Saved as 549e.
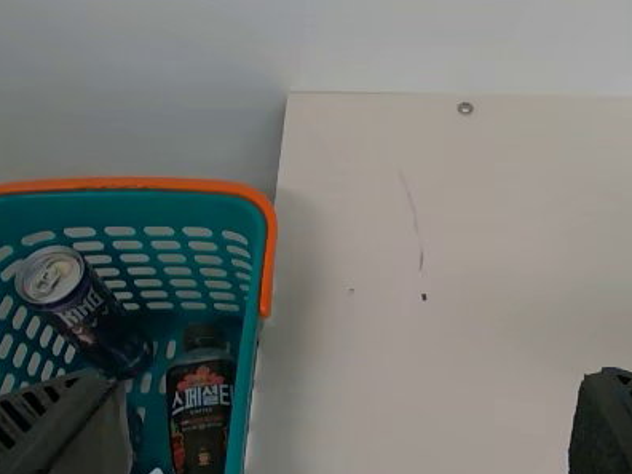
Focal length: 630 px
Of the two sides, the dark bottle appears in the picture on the left.
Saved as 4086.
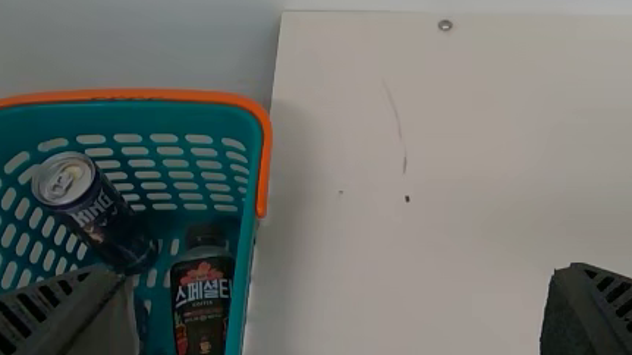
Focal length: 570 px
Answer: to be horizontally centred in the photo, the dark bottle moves right.
